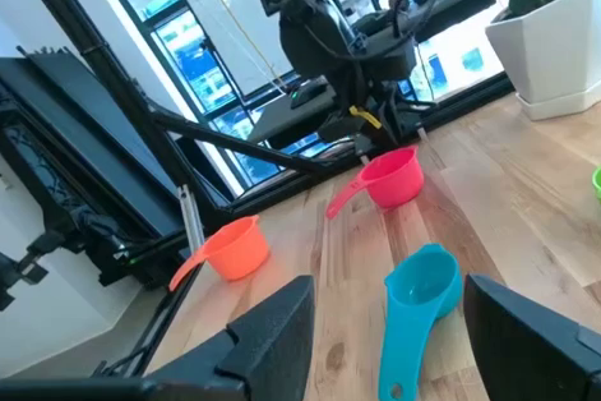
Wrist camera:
If you stood where the camera is, facing the same way, which way, right or left, would you turn your head to look straight at the blue cup @ column 421, row 282? Answer in JSON.
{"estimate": "right"}
If you stood in front of the camera looking at it, would the red cup @ column 391, row 176 be on your left? Answer in JSON.
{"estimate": "yes"}
Suppose the blue cup @ column 421, row 282 gets bumped rightward in the photo. Does that move it toward the centre? Answer in JSON.
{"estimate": "no"}
